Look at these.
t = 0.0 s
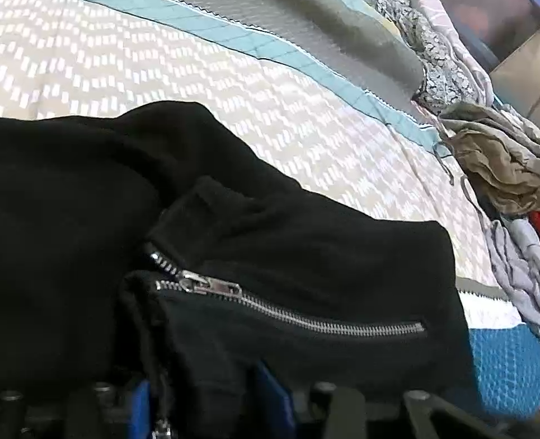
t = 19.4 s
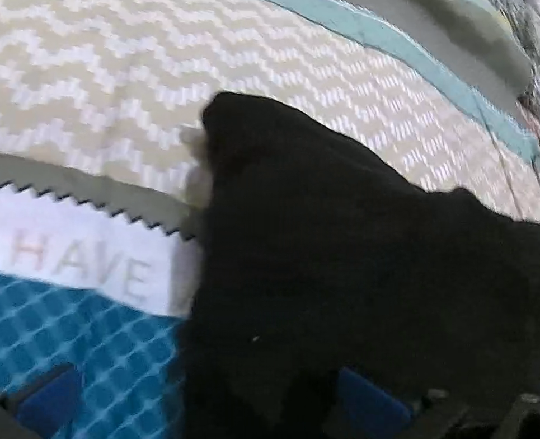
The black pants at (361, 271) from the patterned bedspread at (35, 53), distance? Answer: 218 mm
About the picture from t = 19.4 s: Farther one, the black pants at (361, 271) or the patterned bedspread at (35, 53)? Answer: The patterned bedspread
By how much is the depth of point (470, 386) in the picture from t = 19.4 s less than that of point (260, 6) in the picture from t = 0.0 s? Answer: 407 mm
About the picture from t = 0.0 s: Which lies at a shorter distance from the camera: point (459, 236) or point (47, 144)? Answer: Point (47, 144)
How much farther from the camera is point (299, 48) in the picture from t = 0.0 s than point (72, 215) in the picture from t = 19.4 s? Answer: 382 mm
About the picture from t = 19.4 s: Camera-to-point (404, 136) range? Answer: 370 mm
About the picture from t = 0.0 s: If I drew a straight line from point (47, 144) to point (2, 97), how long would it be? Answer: 76 mm
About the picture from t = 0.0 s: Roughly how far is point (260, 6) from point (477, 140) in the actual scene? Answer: 429 mm
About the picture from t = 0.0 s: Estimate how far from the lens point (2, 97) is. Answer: 200 mm
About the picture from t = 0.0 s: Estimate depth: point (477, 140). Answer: 677 mm
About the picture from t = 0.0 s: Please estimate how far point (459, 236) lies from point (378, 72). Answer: 407 mm
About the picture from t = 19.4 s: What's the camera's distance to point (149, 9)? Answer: 284 mm
